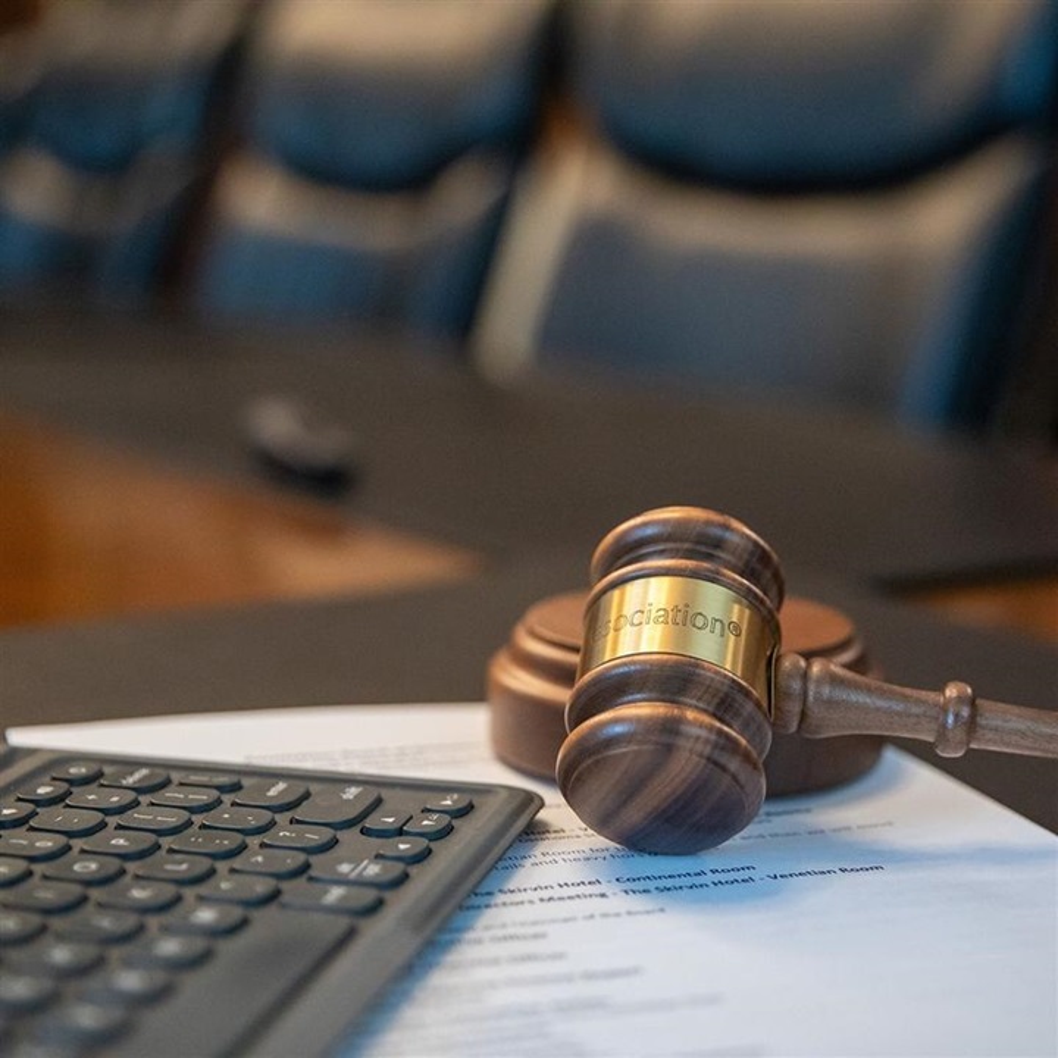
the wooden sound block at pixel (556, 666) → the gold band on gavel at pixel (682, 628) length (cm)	8
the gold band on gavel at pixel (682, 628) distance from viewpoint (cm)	60
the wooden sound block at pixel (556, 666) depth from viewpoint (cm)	68
